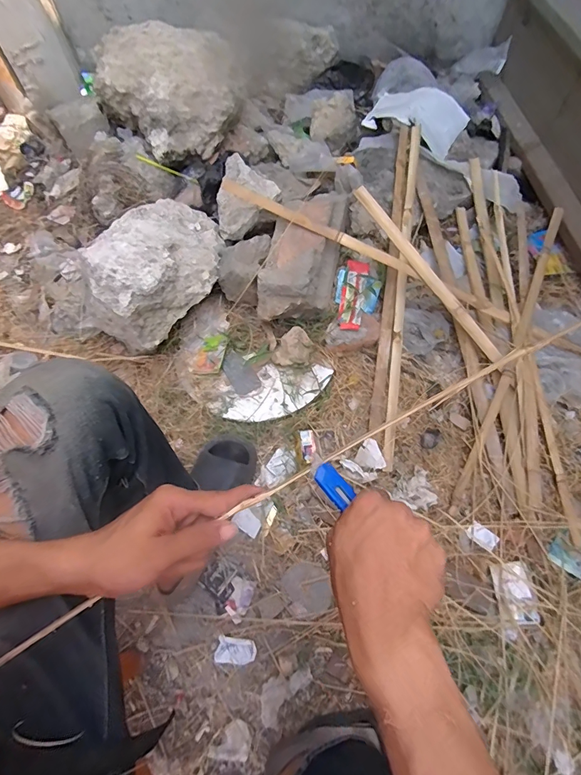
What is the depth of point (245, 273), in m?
0.885
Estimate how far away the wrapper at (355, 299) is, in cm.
95.4
